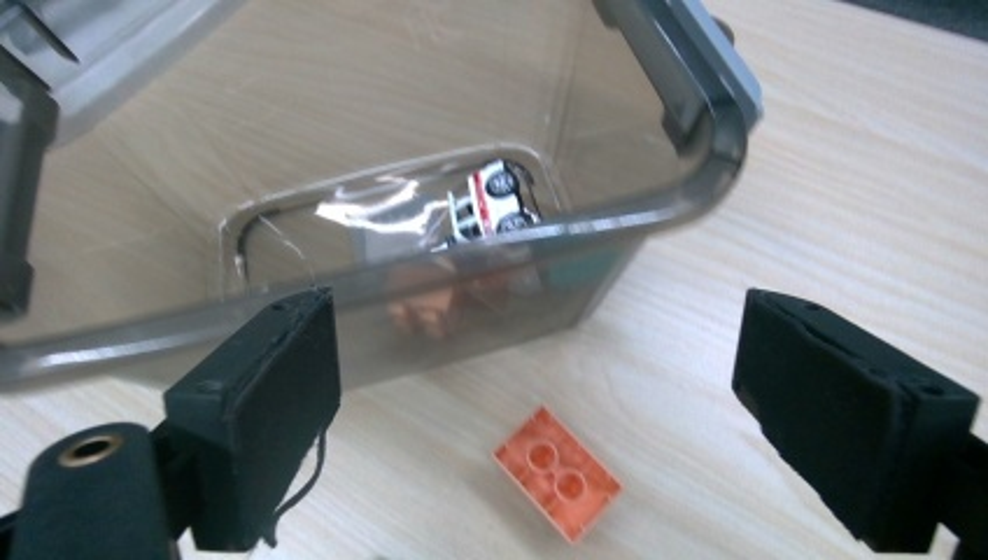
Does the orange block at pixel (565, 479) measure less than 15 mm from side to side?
nope
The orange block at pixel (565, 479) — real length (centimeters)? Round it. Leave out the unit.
5
